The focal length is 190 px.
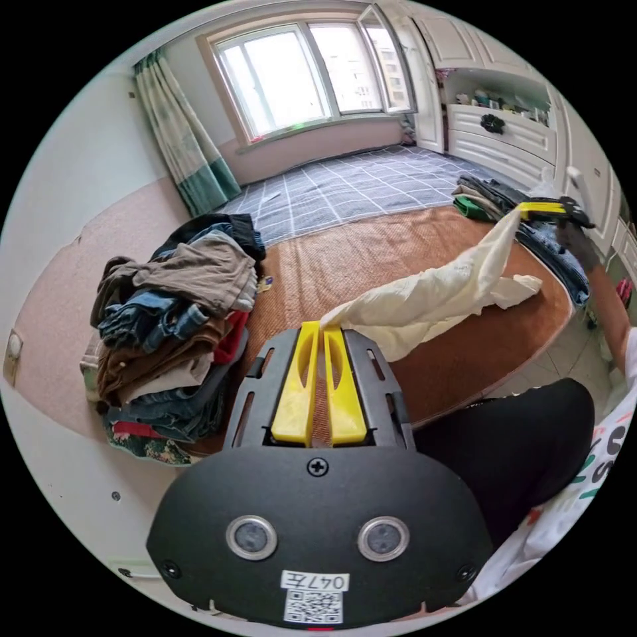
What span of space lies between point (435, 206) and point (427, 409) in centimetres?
175.3

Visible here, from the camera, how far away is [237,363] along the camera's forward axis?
0.867 metres

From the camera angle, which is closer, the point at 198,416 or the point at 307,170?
the point at 198,416

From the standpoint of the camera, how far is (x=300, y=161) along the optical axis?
311.3 cm

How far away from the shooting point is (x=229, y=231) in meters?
0.803

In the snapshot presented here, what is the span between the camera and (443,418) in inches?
23.23

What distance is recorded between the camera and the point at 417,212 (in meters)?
1.370

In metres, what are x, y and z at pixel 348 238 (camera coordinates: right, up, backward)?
(0.201, 0.639, -1.299)

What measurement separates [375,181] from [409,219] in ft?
3.919

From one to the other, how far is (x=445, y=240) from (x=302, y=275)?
1.058 meters

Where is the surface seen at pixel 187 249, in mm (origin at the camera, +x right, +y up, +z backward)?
(-536, 300, -601)

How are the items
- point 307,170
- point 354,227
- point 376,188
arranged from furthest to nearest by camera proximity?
point 307,170 > point 376,188 > point 354,227

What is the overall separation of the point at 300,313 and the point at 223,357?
0.452m

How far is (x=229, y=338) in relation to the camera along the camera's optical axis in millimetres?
724

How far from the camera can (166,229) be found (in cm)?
215.9

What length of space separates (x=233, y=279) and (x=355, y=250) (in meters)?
0.864

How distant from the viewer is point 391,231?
4.134 ft

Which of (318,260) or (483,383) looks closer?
(483,383)

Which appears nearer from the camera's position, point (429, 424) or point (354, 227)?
point (429, 424)

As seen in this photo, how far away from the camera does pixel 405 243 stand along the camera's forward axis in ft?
3.771

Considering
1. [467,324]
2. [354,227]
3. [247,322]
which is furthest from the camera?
[354,227]

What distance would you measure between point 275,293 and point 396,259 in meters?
0.779

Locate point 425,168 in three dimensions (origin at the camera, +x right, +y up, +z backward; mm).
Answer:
(1625, 2433, -2045)
